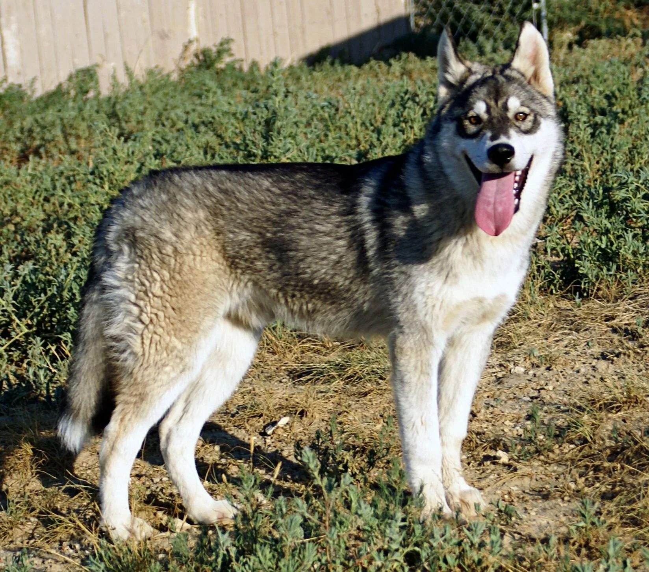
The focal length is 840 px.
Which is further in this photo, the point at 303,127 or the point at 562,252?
the point at 303,127

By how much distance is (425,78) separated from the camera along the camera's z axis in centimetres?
920

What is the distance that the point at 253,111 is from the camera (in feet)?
22.3

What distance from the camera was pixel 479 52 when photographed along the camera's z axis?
11.4 meters

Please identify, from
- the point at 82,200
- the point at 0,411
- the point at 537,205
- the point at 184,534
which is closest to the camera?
the point at 184,534

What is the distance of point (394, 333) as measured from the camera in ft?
11.5

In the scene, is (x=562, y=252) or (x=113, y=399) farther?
(x=562, y=252)

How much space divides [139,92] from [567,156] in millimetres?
5108

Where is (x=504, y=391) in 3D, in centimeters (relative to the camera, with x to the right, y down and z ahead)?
(95, 56, 445)

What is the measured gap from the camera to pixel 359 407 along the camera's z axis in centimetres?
450

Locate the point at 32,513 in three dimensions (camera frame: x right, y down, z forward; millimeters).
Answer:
(-1290, 1006, 3727)

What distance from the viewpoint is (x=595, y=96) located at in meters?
7.18

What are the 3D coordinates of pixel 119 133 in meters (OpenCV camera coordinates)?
(-1.98, -1.47, 8.13)

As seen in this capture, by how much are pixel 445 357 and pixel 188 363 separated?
3.67 ft

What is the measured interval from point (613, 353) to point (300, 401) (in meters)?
1.72

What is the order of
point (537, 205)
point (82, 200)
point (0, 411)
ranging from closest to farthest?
1. point (537, 205)
2. point (0, 411)
3. point (82, 200)

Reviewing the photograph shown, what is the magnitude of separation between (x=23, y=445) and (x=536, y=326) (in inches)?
114

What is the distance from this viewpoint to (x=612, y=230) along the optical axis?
5.20m

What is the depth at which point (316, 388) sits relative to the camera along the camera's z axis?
15.3 feet

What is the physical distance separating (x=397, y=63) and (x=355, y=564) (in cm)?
838

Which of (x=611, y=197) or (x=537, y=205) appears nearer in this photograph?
(x=537, y=205)

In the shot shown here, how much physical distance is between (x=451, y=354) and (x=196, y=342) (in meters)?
1.11

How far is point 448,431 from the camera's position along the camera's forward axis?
3.67 meters
